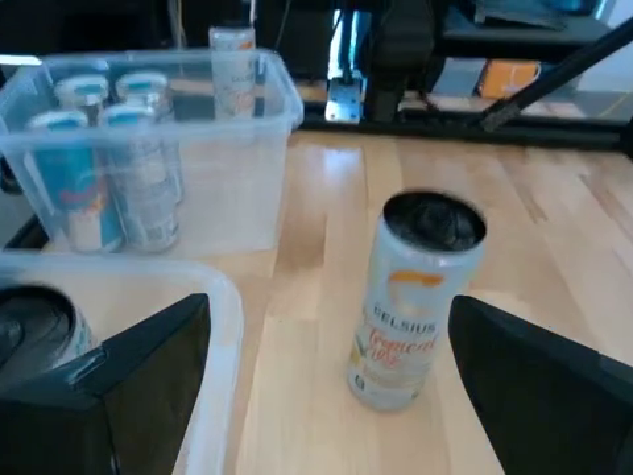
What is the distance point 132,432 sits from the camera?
65 millimetres

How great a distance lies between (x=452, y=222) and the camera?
0.24m

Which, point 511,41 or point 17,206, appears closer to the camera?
point 511,41

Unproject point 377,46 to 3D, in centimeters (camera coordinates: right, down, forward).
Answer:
(7.8, -24.8, 56.5)

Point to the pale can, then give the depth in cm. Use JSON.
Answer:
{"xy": [413, 314], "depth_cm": 24.6}

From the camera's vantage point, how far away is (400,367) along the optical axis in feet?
0.92

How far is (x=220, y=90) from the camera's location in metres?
0.48

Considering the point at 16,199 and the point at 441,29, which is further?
the point at 16,199

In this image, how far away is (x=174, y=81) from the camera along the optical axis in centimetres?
46.2

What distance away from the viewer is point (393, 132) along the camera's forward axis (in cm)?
65.8

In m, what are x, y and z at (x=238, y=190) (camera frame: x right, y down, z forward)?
(-0.073, -0.043, 0.391)

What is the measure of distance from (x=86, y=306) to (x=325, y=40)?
0.88m

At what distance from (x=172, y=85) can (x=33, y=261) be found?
12.53 inches

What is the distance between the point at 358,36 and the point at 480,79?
300mm

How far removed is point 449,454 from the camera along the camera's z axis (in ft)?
0.99

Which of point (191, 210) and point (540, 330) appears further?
point (191, 210)

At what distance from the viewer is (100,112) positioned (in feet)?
1.28

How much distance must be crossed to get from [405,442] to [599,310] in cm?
24.0
